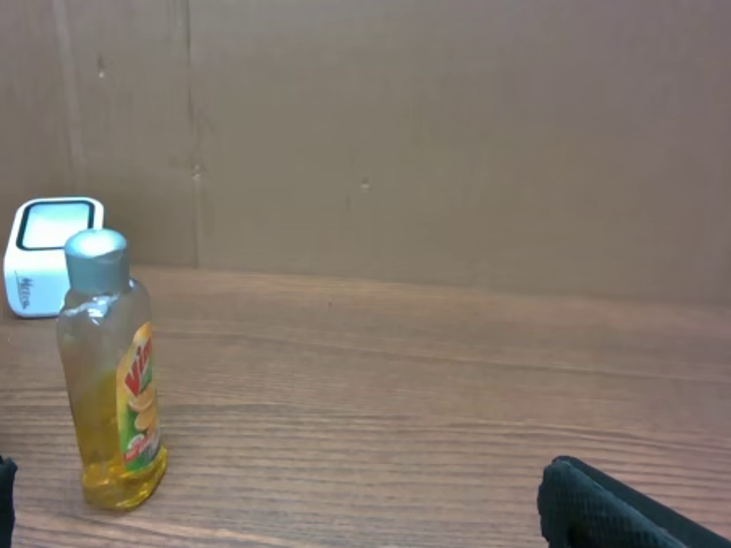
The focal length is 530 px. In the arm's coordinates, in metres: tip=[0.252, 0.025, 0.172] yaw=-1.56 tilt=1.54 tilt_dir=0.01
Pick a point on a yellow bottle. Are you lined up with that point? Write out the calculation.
Yellow bottle: at (105, 314)
Going straight down, the gripper lands: below the image
Error right in the image ≈ -0.094 m
Error up in the image ≈ 0.166 m
Image right, in the arm's axes = (cos(yaw), sin(yaw)) = (cos(-1.56), sin(-1.56)) = (0.011, -1.000)
Image up, in the arm's axes = (-sin(yaw), cos(yaw)) = (1.000, 0.011)
Move = error right × image right + error up × image up = -0.094 × (0.011, -1.000) + 0.166 × (1.000, 0.011) = (0.165, 0.096) m
Target = tip + move = (0.252, 0.025) + (0.165, 0.096) = (0.417, 0.121) m
Distance to move = √(0.165² + 0.096²) = 0.191 m
Lined up (within 0.02 m)? 0.191 ≥ 0.02, so no
